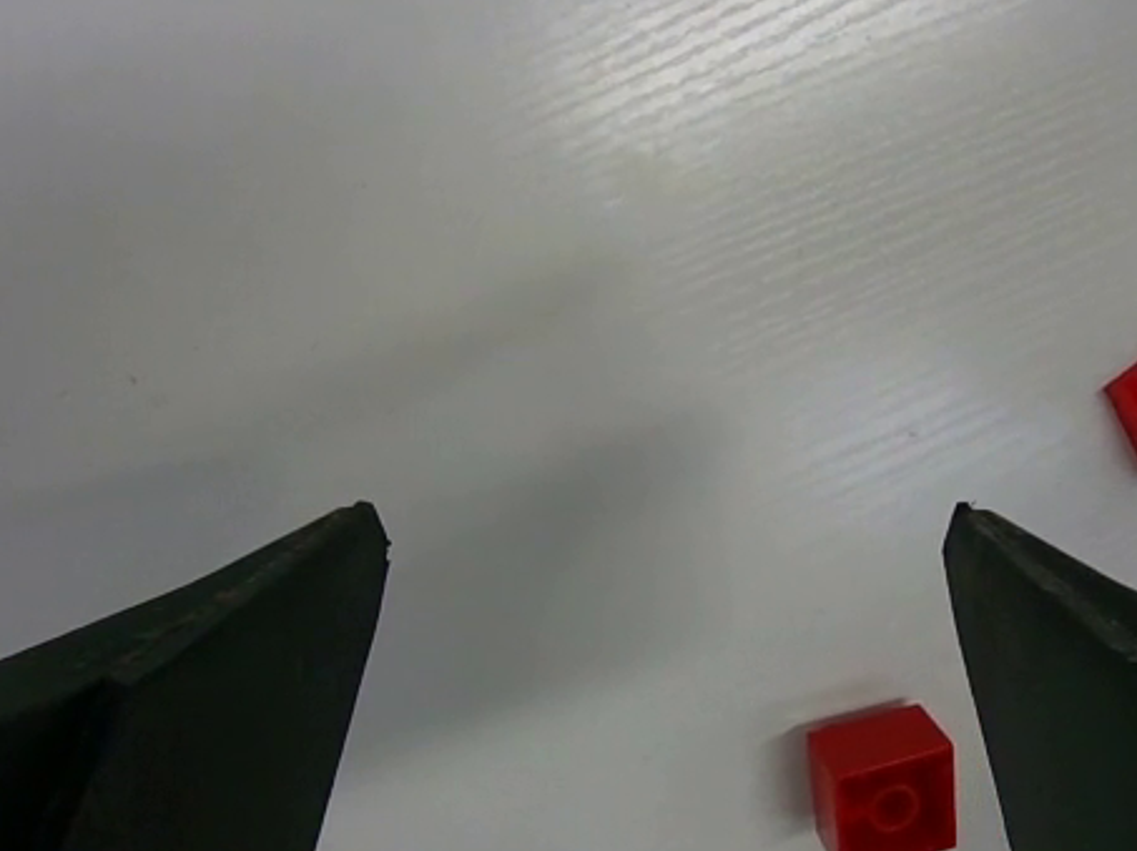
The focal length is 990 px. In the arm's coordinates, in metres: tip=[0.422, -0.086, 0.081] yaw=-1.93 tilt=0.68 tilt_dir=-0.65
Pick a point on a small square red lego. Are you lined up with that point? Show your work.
Small square red lego: pixel (882, 764)
Spot straight below the gripper: (599, 423)
Error right in the image ≈ 0.063 m
Error up in the image ≈ -0.084 m
Image right, in the arm's axes = (cos(yaw), sin(yaw)) = (cos(-1.93), sin(-1.93)) = (-0.352, -0.936)
Image up, in the arm's axes = (-sin(yaw), cos(yaw)) = (0.936, -0.352)
Move = error right × image right + error up × image up = 0.063 × (-0.352, -0.936) + (-0.084) × (0.936, -0.352) = (-0.101, -0.029) m
Target = tip + move = (0.422, -0.086) + (-0.101, -0.029) = (0.321, -0.115) m
Length of the move = √((-0.101)² + (-0.029)²) = 0.105 m
Lined up (within 0.02 m)? 0.105 ≥ 0.02, so no
